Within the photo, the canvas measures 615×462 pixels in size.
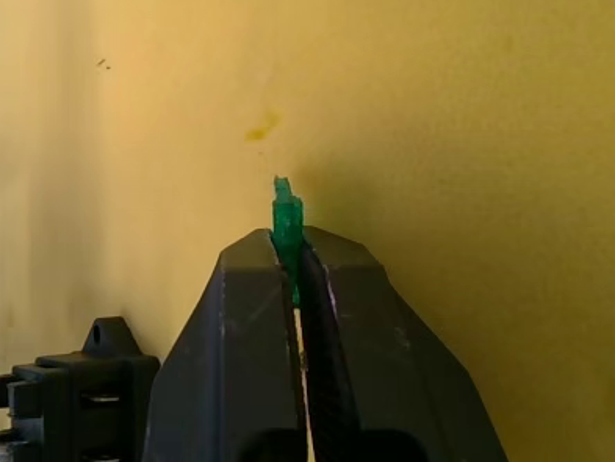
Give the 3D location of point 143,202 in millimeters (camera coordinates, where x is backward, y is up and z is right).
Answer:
(-171, 8, -47)

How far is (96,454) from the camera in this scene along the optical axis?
0.149 metres

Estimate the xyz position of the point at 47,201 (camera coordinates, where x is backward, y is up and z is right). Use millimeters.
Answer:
(-244, 12, -107)

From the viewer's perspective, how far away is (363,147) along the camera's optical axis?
0.102 meters

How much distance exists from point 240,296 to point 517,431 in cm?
3.8

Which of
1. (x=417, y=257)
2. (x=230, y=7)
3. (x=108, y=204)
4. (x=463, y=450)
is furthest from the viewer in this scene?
(x=108, y=204)

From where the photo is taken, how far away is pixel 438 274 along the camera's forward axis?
91mm

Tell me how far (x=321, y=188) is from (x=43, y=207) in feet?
0.598

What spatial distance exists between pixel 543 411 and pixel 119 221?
0.138 metres

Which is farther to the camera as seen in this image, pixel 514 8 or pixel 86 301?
pixel 86 301

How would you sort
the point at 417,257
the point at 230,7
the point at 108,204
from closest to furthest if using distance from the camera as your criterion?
the point at 417,257
the point at 230,7
the point at 108,204

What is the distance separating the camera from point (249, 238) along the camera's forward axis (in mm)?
98

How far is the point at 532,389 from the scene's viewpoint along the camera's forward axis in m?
0.080

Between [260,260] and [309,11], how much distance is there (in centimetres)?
5.3

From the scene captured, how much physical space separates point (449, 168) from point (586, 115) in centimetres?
1.9

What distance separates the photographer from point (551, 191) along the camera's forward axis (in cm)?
7.9

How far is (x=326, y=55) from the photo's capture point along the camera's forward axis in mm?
109

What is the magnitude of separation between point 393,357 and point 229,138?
0.075 metres

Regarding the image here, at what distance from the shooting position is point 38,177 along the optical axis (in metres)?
0.256

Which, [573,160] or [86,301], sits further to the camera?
[86,301]

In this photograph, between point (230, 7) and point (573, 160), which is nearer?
point (573, 160)

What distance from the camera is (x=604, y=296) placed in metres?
0.075

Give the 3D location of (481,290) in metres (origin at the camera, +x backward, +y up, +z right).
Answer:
(-0.086, -0.008, 0.023)
